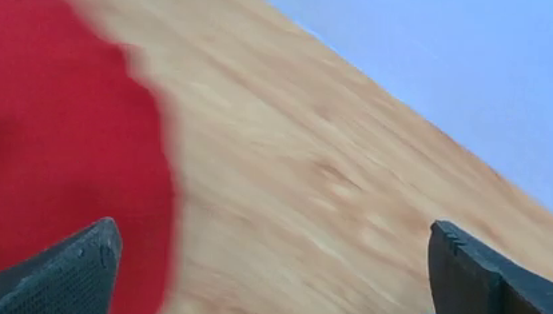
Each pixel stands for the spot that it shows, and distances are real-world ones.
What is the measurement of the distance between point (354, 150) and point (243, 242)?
0.179m

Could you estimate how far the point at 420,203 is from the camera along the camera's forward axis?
0.651m

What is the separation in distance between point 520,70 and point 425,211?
0.185m

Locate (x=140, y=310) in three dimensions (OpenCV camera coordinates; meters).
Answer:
(-0.077, 0.088, 0.332)

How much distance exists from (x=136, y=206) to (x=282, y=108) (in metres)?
0.359

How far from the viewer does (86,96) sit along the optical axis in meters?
0.254

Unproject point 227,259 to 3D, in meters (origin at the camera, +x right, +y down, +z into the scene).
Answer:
(-0.043, 0.093, 0.520)

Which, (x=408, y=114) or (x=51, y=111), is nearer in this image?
(x=51, y=111)

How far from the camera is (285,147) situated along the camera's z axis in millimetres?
595

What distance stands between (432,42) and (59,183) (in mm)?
472

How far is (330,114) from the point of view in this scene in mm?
640

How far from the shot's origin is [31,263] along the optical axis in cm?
11.2

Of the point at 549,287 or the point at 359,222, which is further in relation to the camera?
the point at 359,222

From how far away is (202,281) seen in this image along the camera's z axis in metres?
0.502

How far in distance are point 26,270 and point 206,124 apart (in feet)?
1.507

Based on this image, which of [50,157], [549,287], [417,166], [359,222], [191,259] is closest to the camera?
[549,287]

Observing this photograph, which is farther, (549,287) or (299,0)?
(299,0)

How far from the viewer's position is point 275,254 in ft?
1.784

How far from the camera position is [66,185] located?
9.63 inches

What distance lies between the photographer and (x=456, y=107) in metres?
0.672

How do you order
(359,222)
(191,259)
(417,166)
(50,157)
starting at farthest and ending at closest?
1. (417,166)
2. (359,222)
3. (191,259)
4. (50,157)

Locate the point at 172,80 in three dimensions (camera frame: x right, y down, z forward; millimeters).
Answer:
(-100, -74, 567)

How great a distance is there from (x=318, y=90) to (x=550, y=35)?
245 mm
